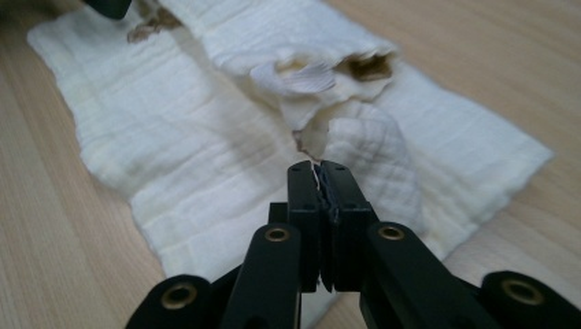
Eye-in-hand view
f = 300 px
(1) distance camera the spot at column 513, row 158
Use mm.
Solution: 136
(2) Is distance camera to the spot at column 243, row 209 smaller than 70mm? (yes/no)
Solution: no
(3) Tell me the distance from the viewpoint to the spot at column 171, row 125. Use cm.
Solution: 17
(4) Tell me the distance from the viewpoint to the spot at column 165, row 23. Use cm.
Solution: 21
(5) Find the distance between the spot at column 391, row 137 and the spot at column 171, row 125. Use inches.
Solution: 5
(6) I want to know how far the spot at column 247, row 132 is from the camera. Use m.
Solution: 0.16
